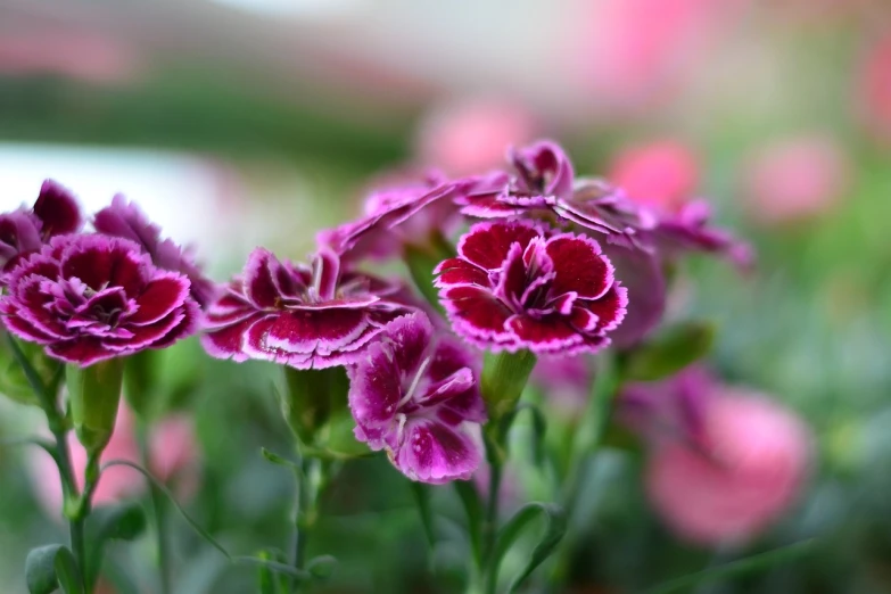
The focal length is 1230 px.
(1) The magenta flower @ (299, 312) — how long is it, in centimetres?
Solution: 3.8 centimetres
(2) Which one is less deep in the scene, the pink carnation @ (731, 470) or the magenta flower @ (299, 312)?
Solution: The magenta flower
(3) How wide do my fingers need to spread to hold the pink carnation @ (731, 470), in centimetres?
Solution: 5.1 centimetres
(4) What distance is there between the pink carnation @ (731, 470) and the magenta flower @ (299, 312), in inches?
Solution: 7.4 inches
